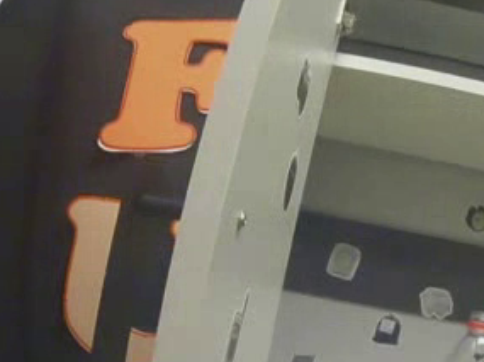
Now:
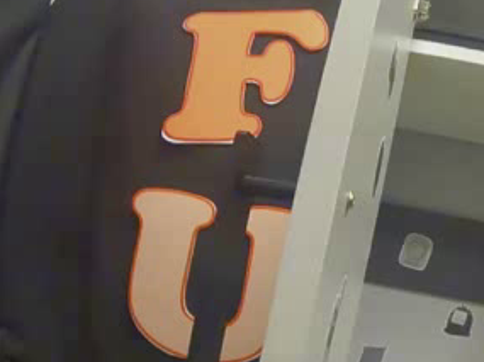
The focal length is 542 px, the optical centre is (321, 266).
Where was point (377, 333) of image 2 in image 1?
[305, 342]
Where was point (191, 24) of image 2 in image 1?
[131, 32]
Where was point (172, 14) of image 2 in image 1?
[113, 21]
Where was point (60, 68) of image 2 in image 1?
[1, 75]
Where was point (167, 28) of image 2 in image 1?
[107, 35]
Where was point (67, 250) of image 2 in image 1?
[4, 258]
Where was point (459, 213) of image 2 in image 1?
[386, 223]
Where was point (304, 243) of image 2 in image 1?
[185, 262]
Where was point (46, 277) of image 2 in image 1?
out of view
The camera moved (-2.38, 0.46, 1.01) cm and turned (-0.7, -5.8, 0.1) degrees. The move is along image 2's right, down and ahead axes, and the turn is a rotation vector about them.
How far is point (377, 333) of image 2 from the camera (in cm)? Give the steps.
Same point in image 1: (305, 342)
Lens distortion: too large to triangulate
Depth ≈ 70.4 cm
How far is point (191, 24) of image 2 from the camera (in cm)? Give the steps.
Same point in image 1: (131, 32)
Lens distortion: too large to triangulate
Depth ≈ 92.8 cm
